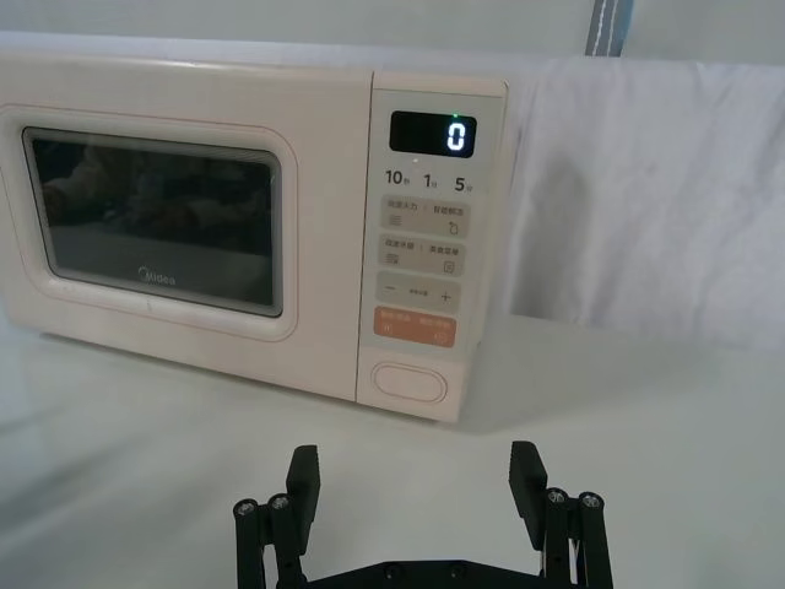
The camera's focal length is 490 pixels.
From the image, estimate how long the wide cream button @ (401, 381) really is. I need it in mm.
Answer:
56 mm
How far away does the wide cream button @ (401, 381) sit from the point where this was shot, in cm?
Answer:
35.9 cm
